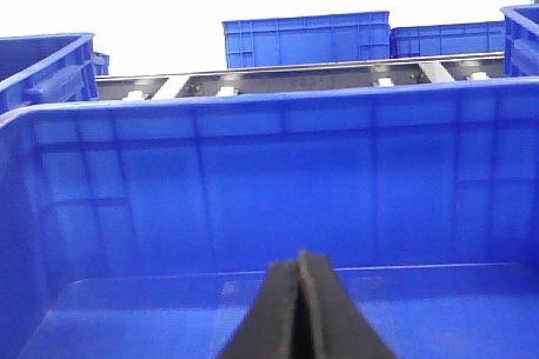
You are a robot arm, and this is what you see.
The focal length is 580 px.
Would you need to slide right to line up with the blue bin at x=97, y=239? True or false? false
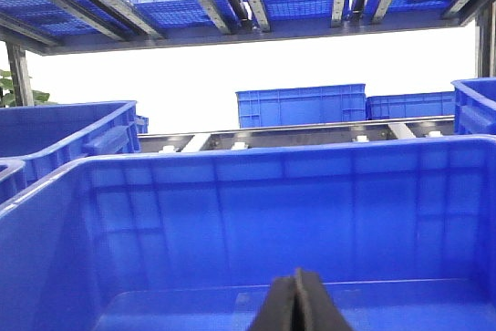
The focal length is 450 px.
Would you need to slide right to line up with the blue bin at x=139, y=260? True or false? false
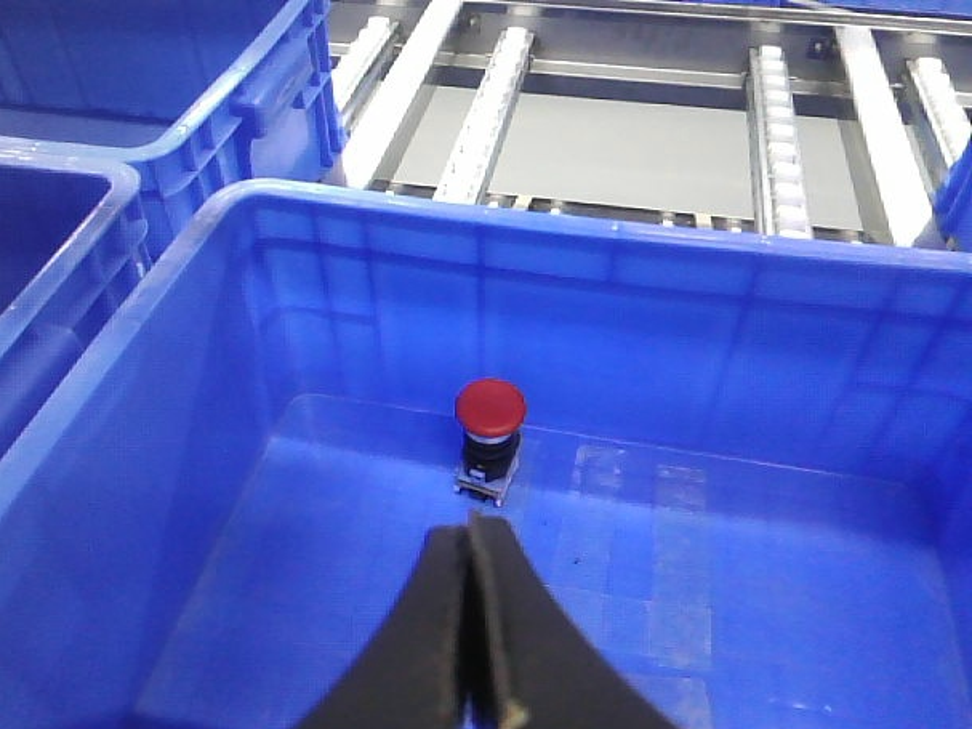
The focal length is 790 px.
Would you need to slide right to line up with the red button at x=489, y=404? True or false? true
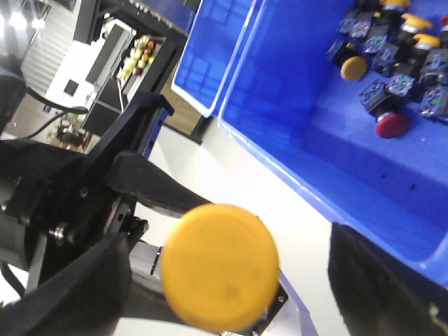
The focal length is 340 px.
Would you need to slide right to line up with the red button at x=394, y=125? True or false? true
